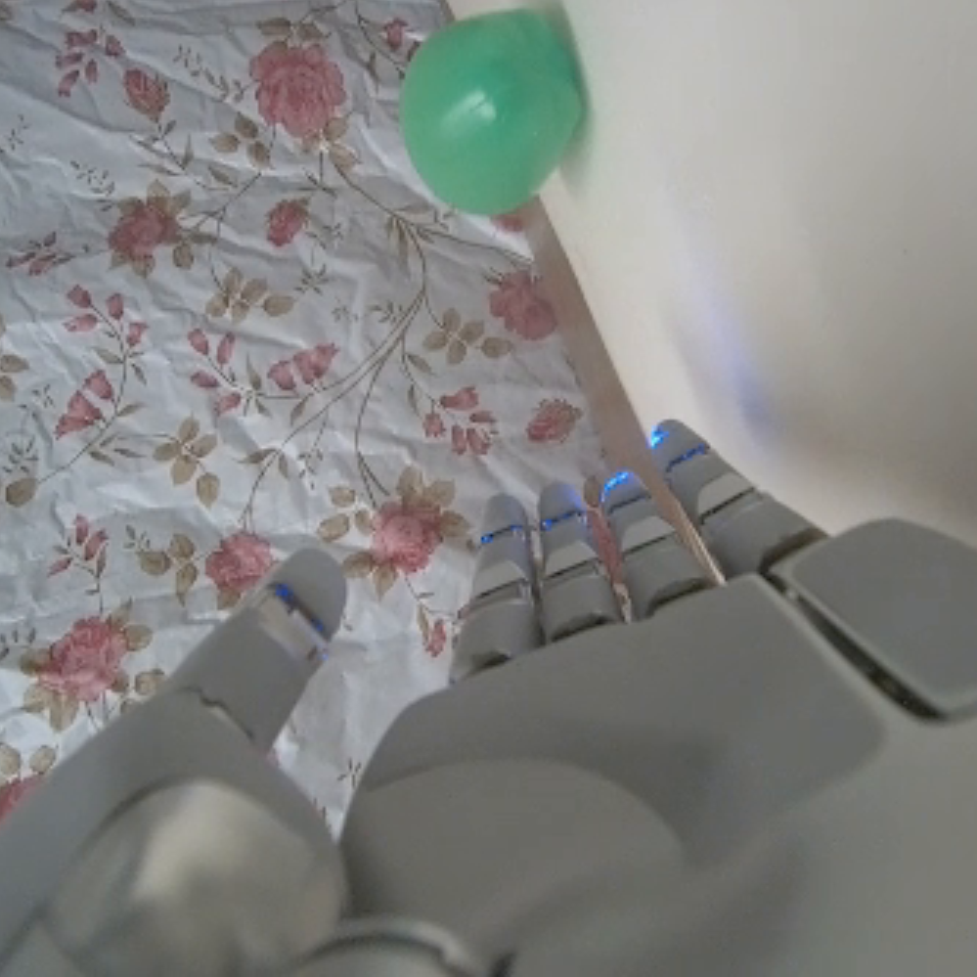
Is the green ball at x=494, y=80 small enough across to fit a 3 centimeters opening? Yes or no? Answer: no
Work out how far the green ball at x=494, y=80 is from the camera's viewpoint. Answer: 23.8 centimeters
